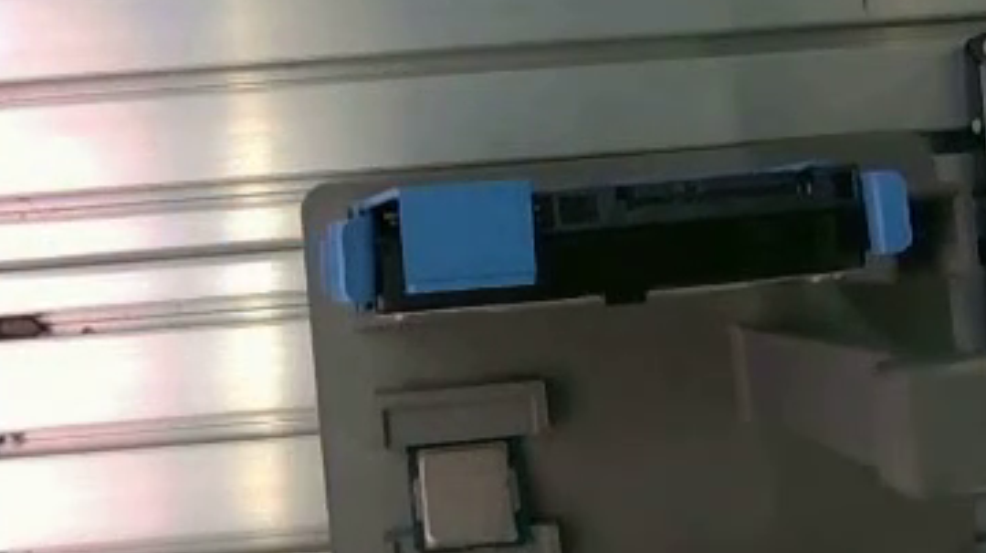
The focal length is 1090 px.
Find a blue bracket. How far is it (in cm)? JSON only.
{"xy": [431, 247], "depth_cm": 21.4}
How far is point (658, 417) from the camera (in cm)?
36.6
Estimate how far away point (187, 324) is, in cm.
37.2
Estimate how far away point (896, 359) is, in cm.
24.4
